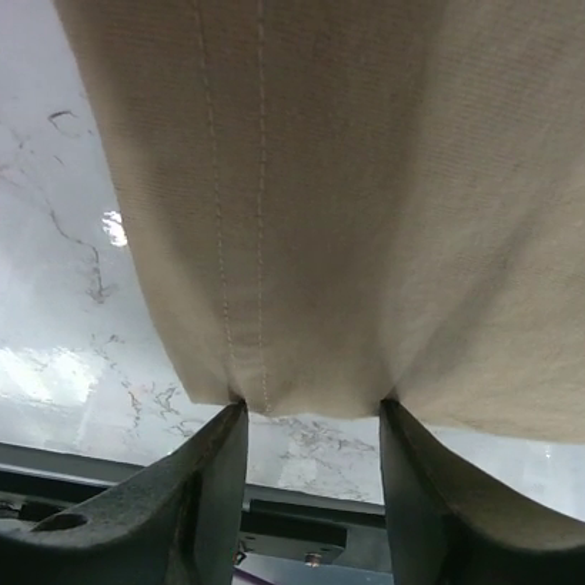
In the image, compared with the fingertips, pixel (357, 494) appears lower.
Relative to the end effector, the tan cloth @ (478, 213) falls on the right.
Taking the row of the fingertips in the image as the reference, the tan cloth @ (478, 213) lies above it.
